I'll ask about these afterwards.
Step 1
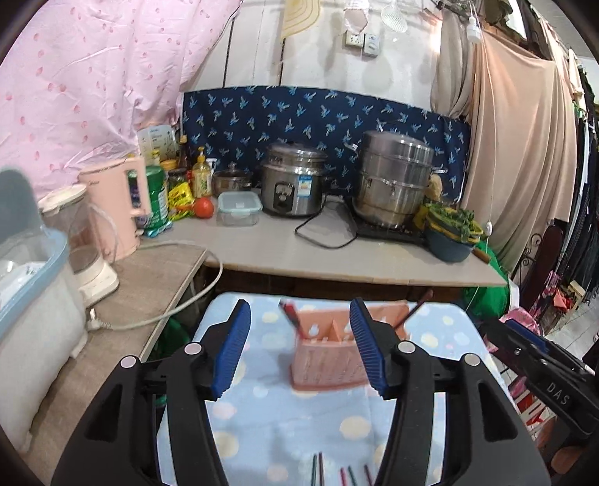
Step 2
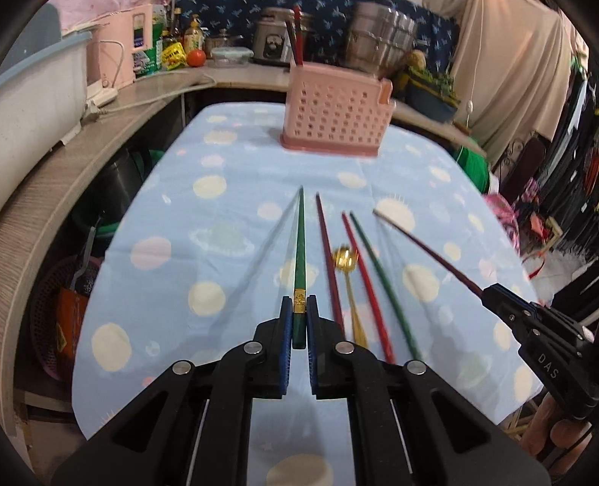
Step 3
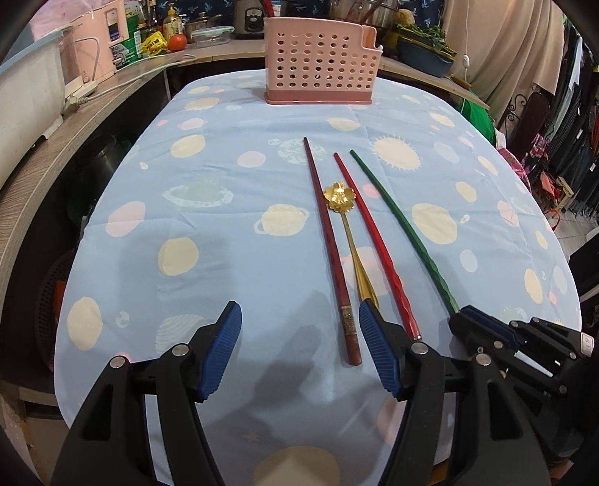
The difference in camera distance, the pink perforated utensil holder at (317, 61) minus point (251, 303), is 11.9 cm.
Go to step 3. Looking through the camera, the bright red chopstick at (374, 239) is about 18.2 cm away.
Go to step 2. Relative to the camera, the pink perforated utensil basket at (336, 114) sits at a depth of 32.8 cm.
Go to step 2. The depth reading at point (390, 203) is 32.0 cm.
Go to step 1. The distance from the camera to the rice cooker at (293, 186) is 78.3 cm.
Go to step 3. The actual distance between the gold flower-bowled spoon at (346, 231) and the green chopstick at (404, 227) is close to 5.6 cm.
